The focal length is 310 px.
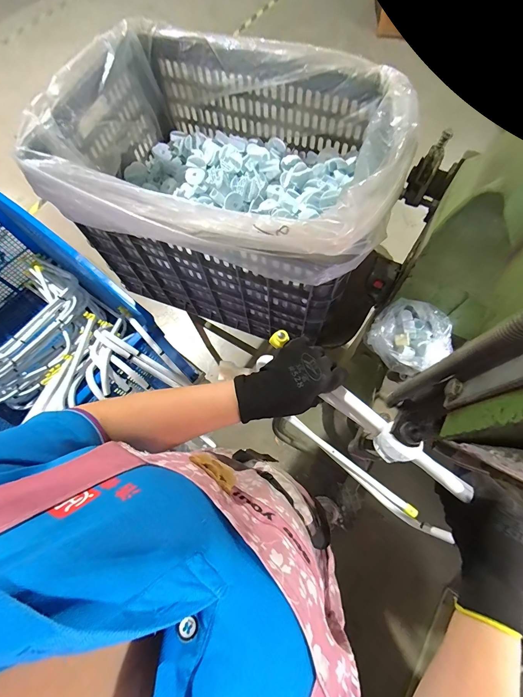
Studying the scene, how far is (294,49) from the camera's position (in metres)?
0.588

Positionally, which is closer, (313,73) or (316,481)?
(313,73)

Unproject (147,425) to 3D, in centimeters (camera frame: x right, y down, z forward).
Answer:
(-13.0, 8.9, 35.1)

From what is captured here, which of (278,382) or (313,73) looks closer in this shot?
(278,382)

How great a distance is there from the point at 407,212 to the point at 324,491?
3.579 ft

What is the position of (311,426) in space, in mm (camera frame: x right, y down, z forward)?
(219, 342, 1308)

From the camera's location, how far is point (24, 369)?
4.192ft

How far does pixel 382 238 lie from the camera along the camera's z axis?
0.476 meters

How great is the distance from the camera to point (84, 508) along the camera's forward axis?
0.183 m

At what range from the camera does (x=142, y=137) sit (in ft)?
2.627

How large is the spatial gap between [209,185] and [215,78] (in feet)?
0.711

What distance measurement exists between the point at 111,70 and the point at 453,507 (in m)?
0.958

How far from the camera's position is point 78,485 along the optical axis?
19.7 centimetres

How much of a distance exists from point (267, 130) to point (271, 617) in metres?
0.888

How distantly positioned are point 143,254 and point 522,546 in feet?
2.448

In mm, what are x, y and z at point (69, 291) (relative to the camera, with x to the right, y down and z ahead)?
(-839, -243, 1364)

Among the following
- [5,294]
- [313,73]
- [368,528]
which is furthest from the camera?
[5,294]

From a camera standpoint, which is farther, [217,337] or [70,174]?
[217,337]

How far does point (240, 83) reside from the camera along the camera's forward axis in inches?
26.99

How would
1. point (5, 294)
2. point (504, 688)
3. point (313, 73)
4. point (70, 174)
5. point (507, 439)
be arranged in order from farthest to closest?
point (5, 294)
point (313, 73)
point (70, 174)
point (504, 688)
point (507, 439)

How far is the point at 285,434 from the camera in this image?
136.5 cm

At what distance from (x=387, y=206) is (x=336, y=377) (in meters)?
0.264

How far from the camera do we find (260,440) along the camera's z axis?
138.5 cm
